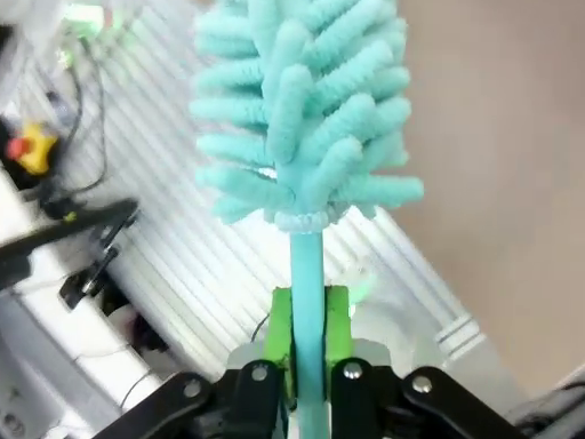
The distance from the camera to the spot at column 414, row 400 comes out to 9.0 cm.
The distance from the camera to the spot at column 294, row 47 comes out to 9.2 cm.
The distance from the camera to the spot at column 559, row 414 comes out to 127.0 cm.
